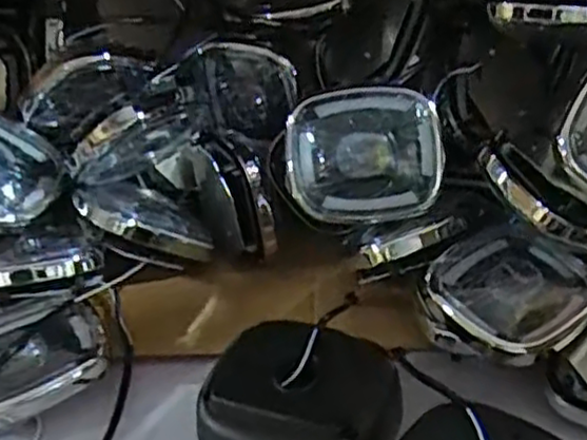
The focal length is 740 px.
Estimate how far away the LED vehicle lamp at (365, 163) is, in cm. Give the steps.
Opposite edges: (285, 154), (444, 154)
Actual span ≈ 12.0 cm
Apparent span = 444 - 285 = 159 px
Distance = focal length * actual span / apparent span = 740 * 12.0 / 159 = 55.8 cm
